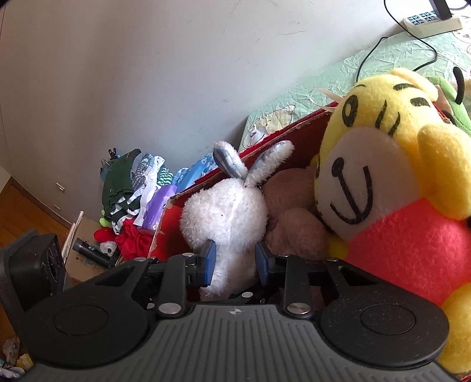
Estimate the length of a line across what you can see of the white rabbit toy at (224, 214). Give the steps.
Physical span ≈ 7.1 cm
Edge pixels: (185, 202), (265, 227)
Span in pixels = √((265 − 185)² + (227 − 202)²) = 84 px
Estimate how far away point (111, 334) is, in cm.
4.0
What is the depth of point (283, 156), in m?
0.17
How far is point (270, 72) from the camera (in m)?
0.53
